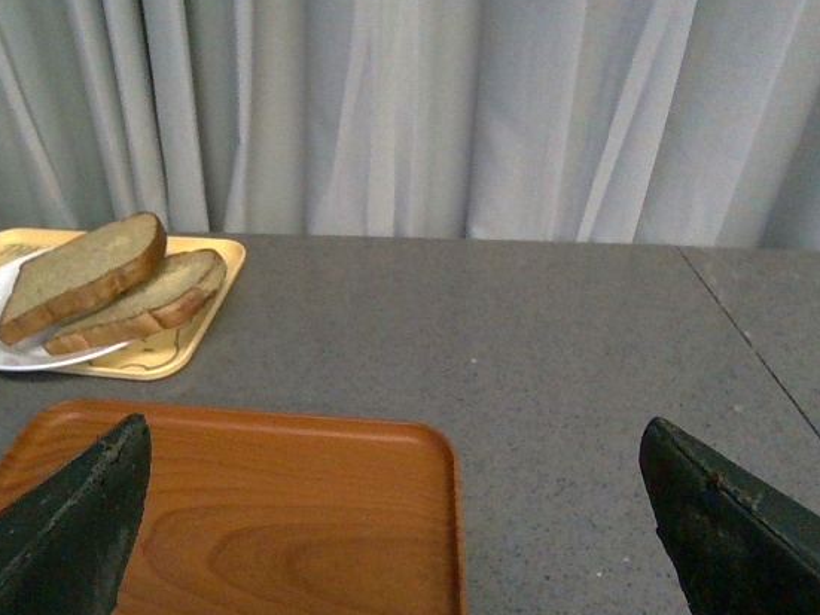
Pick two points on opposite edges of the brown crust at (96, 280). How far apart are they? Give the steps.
Physical size ≈ 15.4 cm
Opposite edges: (2, 341), (166, 235)
Size in pixels = √((166 − 2)² + (341 − 235)²) = 195 px
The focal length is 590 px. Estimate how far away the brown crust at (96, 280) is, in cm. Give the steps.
Depth = focal length × physical size ÷ size in pixels = 590 × 15.4 ÷ 195 = 46.6 cm
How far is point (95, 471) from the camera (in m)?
0.08
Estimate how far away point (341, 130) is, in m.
0.59
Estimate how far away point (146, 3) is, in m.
0.55
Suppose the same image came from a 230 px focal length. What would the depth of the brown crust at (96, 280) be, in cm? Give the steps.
Depth = focal length × physical size ÷ size in pixels = 230 × 15.4 ÷ 195 = 18.2 cm
